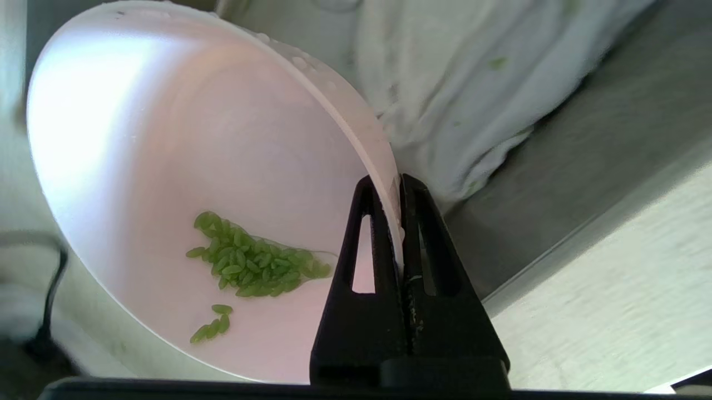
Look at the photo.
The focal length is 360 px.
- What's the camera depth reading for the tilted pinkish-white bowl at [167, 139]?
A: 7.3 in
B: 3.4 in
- A
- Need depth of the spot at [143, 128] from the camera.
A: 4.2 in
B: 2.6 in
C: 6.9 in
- C
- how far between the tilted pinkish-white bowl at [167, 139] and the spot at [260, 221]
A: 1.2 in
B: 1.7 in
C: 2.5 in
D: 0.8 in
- C
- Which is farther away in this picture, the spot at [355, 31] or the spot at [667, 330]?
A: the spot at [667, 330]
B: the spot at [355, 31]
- B
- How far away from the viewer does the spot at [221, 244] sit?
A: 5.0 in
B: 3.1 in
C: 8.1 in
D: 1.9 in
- C
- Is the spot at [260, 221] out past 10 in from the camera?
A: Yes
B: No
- B
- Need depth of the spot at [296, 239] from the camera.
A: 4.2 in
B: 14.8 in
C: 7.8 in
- C
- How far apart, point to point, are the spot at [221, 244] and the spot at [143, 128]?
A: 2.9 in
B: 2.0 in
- A
